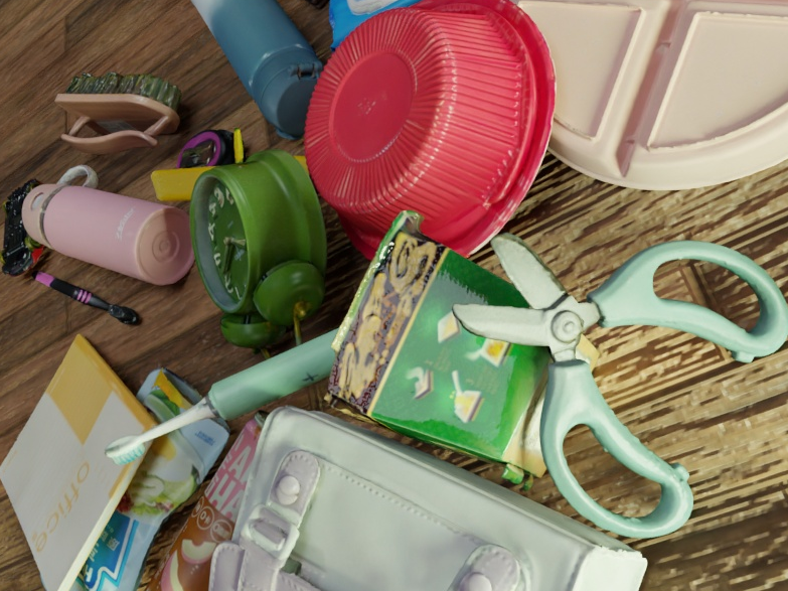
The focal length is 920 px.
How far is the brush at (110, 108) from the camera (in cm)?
86.7
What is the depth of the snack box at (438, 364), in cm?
50.6
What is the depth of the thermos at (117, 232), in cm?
81.6
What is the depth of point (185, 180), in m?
0.718
